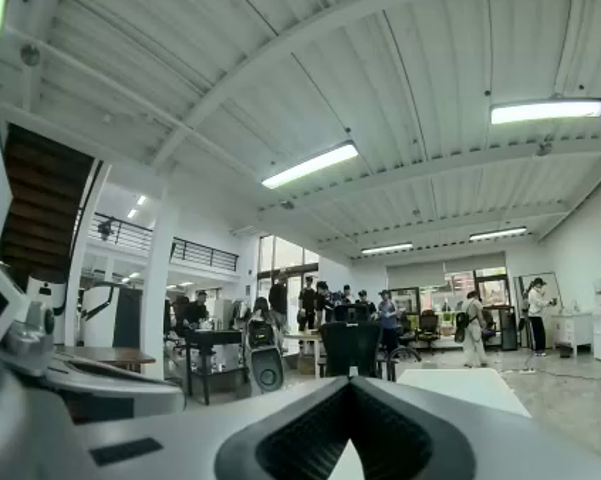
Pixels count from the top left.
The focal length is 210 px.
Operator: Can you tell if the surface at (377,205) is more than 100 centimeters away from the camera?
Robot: Yes.
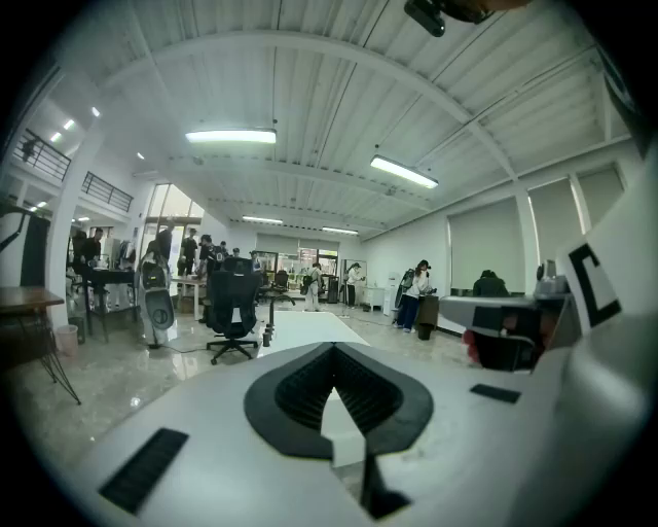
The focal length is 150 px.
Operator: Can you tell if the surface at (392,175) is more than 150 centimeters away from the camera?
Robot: Yes.
